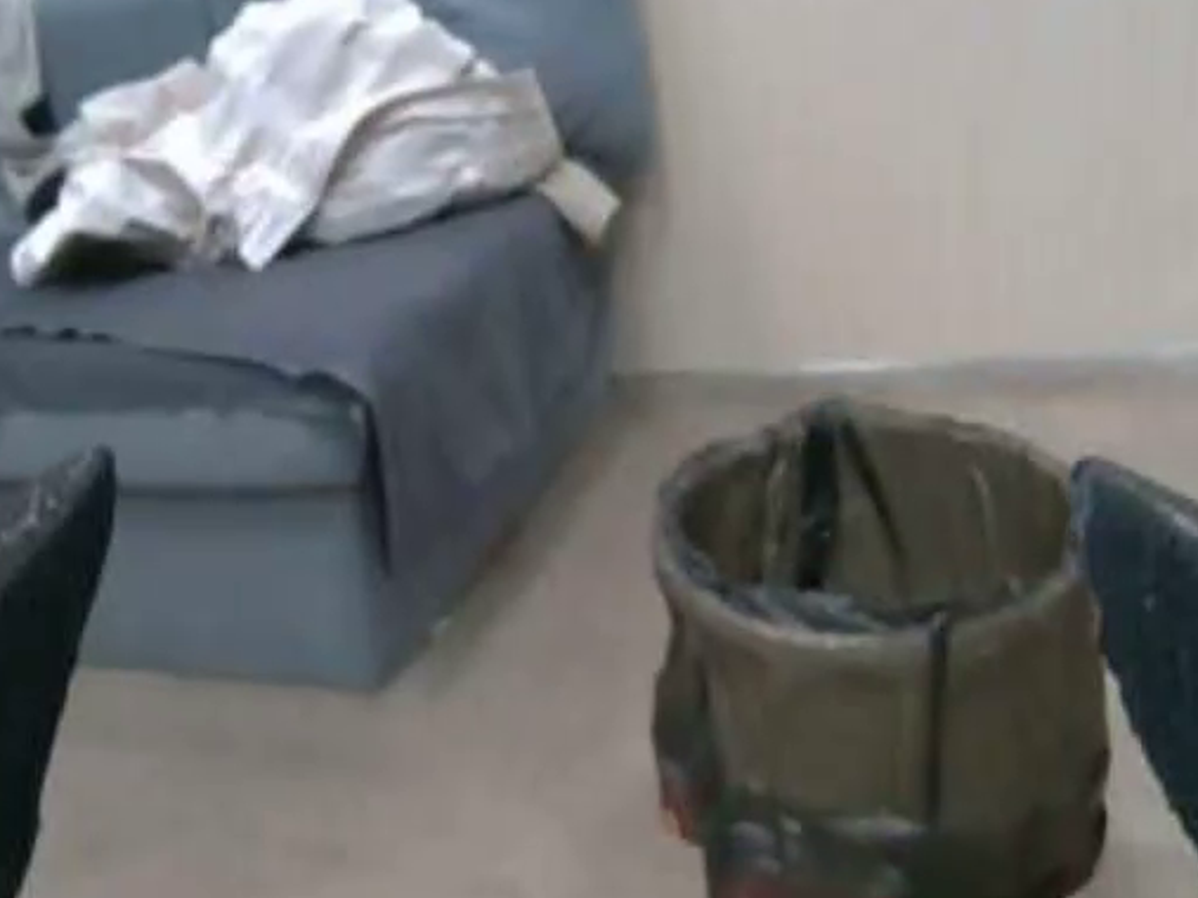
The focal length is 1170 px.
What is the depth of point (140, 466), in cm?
118.7
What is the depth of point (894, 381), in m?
1.617
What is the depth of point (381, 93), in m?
1.334
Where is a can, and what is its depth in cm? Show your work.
Pixel: (882, 759)
Opposite edges: (655, 764), (1109, 764)
Apparent span = 1109 − 655 = 454 px
True span ≈ 24.2 cm
Distance = focal length × true span / apparent span = 1170 × 24.2 / 454 = 62.4 cm
